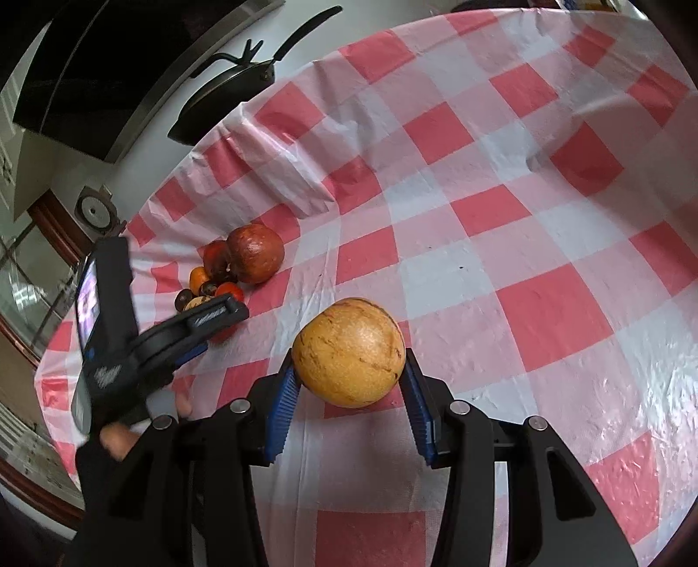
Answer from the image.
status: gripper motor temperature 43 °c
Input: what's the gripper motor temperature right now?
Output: the gripper motor temperature is 43 °c.
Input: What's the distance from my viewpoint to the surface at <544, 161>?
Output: About 17.7 cm from the camera.
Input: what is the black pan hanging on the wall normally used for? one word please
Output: cooking
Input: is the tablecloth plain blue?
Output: no, it has a red and white checkered pattern.
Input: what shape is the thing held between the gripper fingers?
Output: round, like a ball
